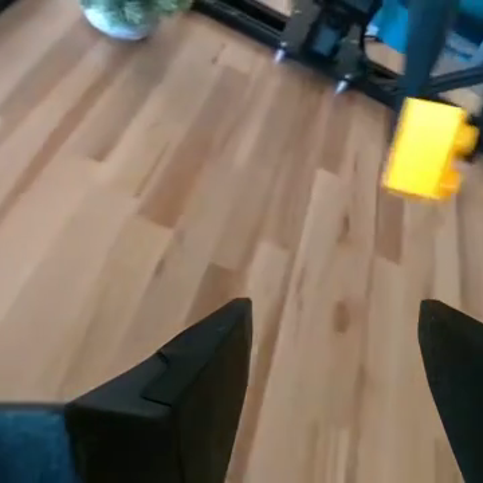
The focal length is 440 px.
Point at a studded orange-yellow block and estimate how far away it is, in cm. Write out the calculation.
Location: (436, 134)
Endpoints: (419, 196), (444, 105)
Apparent size = sqrt((444 - 419)^2 + (196 - 105)^2) = 94 px
Physical size ≈ 3.5 cm
Distance from the camera = focal length * physical size / apparent size = 440 * 3.5 / 94 = 16.4 cm
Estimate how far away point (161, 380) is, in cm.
6.5
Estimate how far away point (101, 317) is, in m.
0.373
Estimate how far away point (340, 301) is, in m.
0.481
